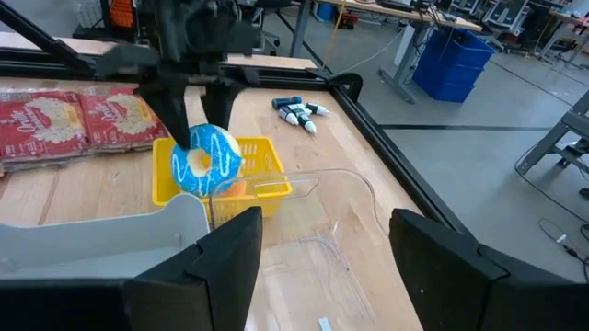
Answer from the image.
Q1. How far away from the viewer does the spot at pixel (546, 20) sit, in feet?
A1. It's about 14.9 feet away.

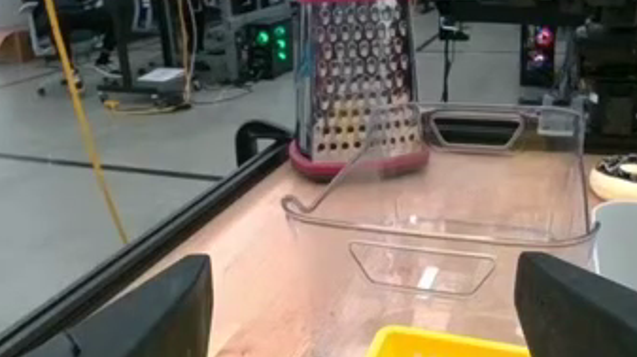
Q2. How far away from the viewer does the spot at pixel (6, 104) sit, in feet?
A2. It's about 16.1 feet away.

